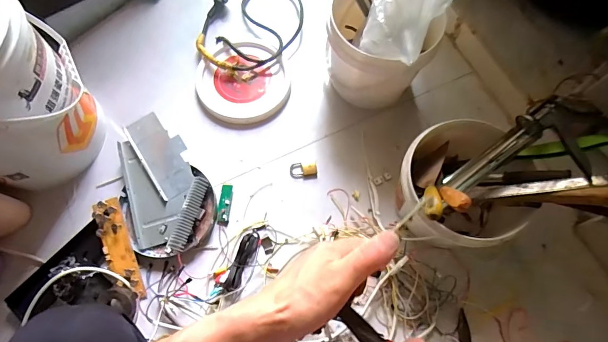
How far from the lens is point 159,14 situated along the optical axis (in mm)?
962

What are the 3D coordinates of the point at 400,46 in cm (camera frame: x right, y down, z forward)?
(17.1, -21.8, 64.4)

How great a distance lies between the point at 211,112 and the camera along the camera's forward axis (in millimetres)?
850

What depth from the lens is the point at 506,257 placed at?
0.727m

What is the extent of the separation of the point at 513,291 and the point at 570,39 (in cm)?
58.6

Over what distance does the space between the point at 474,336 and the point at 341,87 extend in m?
0.567

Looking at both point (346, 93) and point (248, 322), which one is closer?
point (248, 322)

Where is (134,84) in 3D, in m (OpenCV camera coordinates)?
(-0.396, -0.201, 0.853)

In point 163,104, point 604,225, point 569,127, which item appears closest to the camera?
point 569,127

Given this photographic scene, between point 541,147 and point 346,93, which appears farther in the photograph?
point 346,93

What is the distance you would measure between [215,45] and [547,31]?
795mm

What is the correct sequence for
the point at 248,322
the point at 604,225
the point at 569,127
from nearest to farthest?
the point at 248,322 → the point at 569,127 → the point at 604,225

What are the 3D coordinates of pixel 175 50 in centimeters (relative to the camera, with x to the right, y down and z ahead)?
(-32.0, -30.1, 91.2)

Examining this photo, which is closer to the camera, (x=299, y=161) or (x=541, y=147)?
(x=541, y=147)

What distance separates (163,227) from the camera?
75.6 cm

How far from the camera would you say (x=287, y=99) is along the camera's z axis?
34.46 inches

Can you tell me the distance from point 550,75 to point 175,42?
2.887ft

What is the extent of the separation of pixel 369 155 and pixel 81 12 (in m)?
0.781

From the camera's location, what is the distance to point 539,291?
713 millimetres

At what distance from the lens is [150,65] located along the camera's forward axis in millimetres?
888

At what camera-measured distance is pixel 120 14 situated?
3.163 feet

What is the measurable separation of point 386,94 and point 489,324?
0.496 m

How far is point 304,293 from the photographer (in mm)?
290
